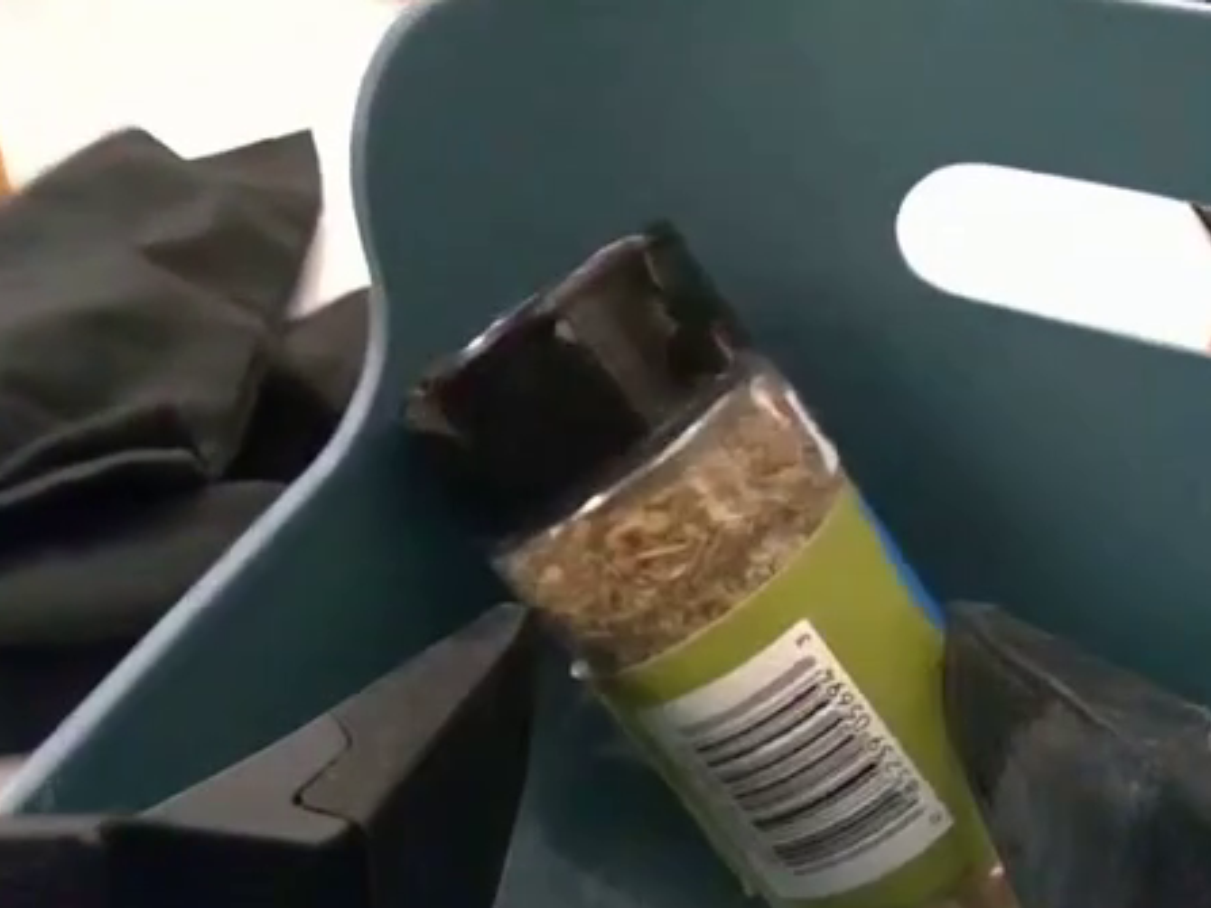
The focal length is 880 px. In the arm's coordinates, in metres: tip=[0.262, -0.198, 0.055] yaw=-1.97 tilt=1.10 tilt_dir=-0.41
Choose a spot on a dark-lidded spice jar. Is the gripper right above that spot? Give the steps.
Dark-lidded spice jar: pixel (730, 624)
Going straight down, the gripper lands at: (750, 650)
Gap right in the picture ≈ -0.004 m
Gap up in the picture ≈ -0.004 m
Picture right, in the arm's axes = (cos(yaw), sin(yaw)) = (cos(-1.97), sin(-1.97)) = (-0.389, -0.921)
Picture up, in the arm's axes = (-sin(yaw), cos(yaw)) = (0.921, -0.389)
Move = gap right × picture right + gap up × picture up = -0.004 × (-0.389, -0.921) + (-0.004) × (0.921, -0.389) = (-0.002, 0.005) m
New position = tip + move = (0.262, -0.198) + (-0.002, 0.005) = (0.260, -0.193) m
Distance to move = √((-0.002)² + 0.005²) = 0.005 m
Lined up (within 0.02 m)? 0.005 < 0.02, so yes
